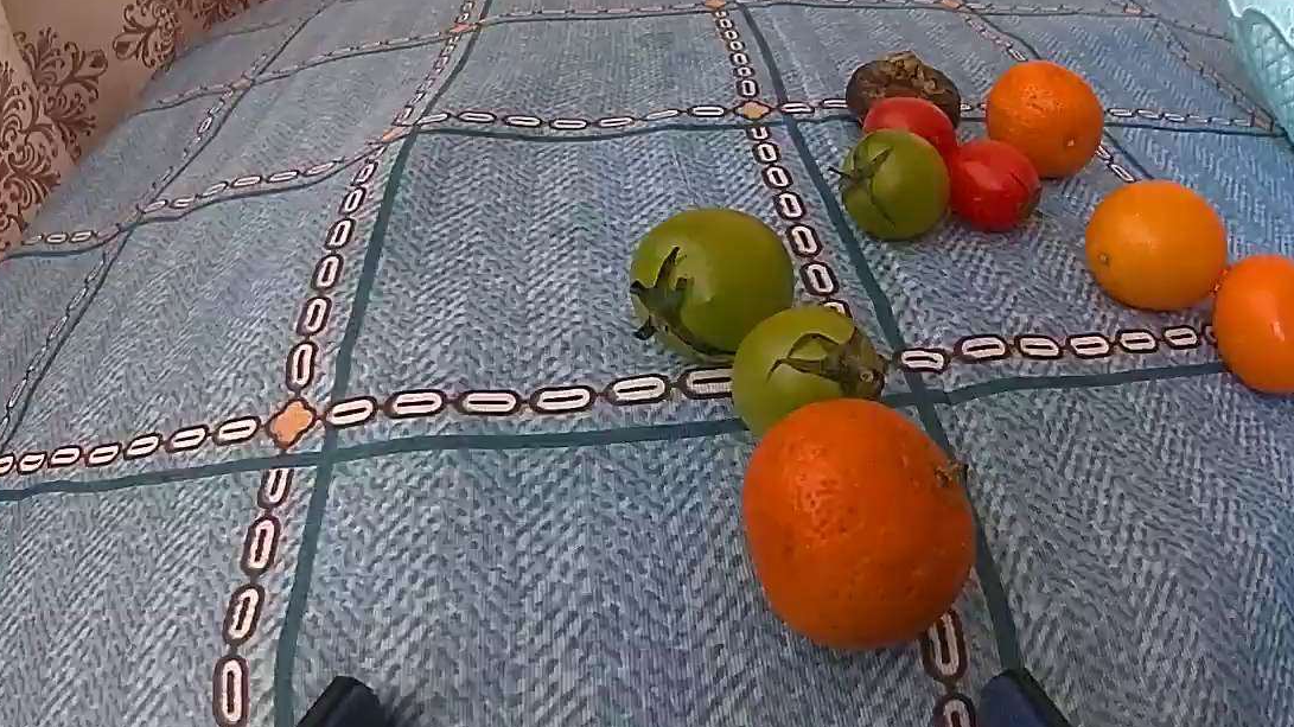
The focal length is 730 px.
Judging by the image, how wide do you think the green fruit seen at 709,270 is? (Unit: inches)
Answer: roughly 1.3 inches
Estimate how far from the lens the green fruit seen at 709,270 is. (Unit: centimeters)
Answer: The camera is 13.7 centimeters from the green fruit seen at 709,270.
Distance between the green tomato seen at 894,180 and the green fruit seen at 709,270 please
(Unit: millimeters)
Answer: Estimated: 65 millimeters.
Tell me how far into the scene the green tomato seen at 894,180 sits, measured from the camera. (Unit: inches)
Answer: About 6.5 inches from the camera.
